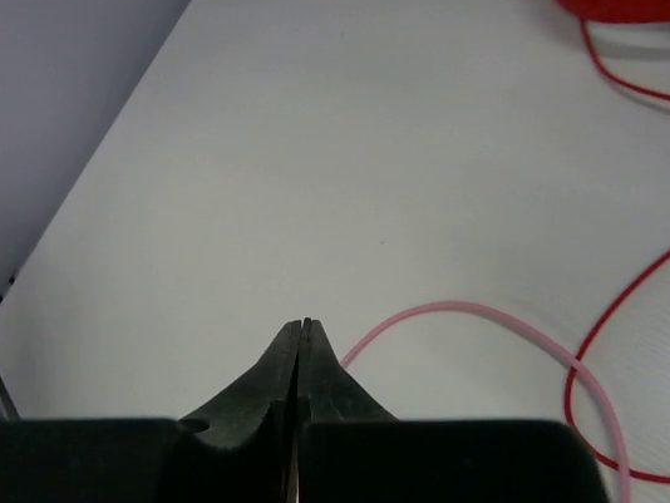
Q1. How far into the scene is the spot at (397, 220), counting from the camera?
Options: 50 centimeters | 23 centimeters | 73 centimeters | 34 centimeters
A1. 34 centimeters

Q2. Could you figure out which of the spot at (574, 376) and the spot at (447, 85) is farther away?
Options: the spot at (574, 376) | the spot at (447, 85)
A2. the spot at (447, 85)

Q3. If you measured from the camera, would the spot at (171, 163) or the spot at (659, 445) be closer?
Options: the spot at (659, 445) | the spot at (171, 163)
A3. the spot at (659, 445)

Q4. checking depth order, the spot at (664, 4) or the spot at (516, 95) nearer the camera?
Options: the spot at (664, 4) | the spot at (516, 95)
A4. the spot at (664, 4)

